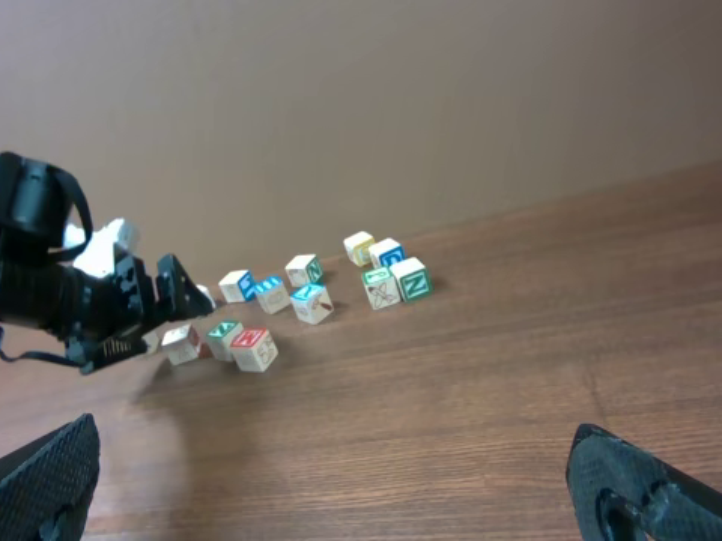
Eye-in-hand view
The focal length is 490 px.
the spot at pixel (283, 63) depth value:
21.5 in
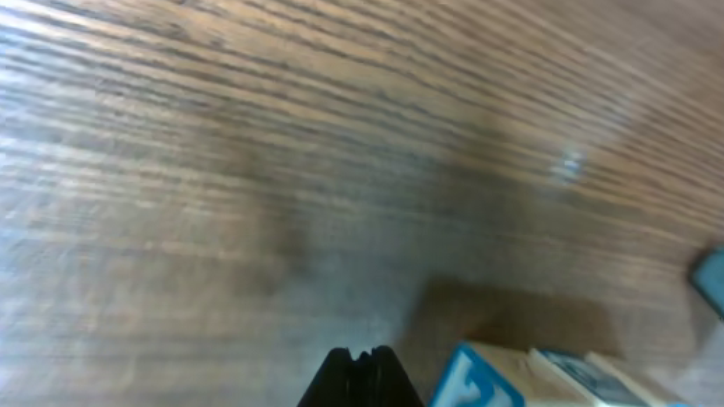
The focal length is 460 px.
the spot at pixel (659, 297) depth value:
6.8 in
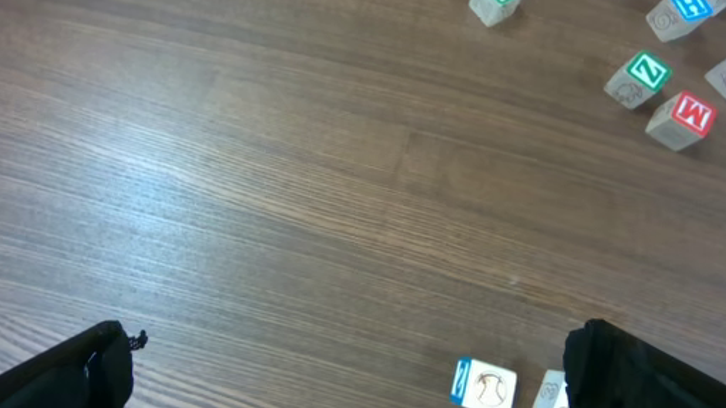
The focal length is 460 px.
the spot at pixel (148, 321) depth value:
12.3 in
